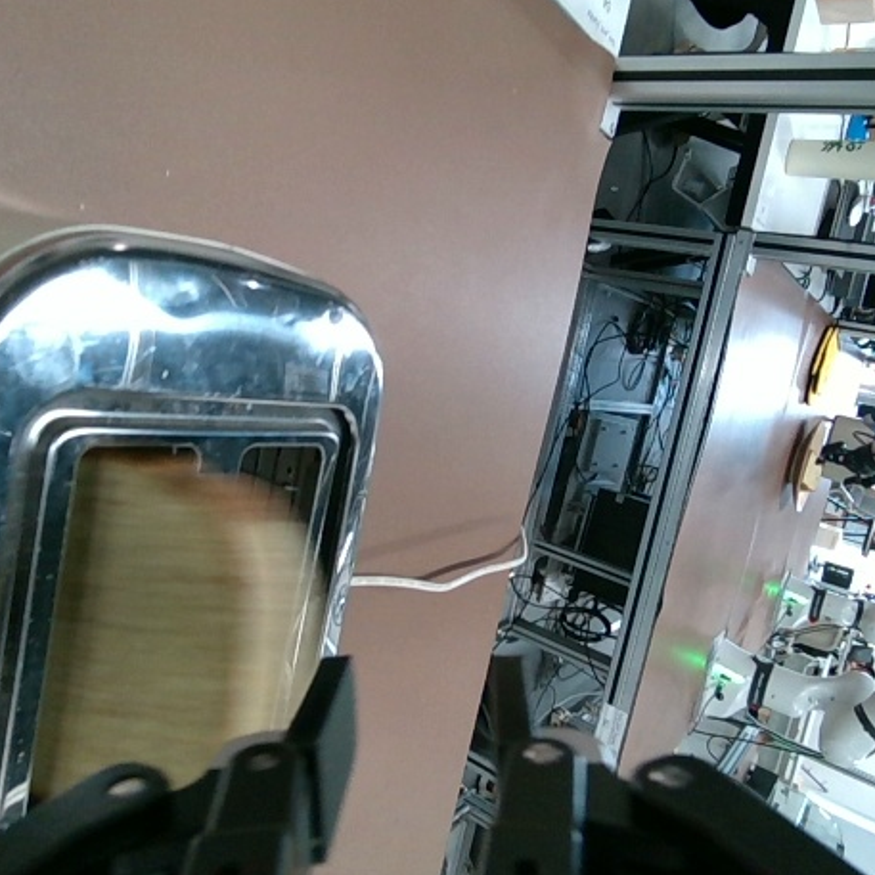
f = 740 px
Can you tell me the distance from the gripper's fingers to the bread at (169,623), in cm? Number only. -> 7.7
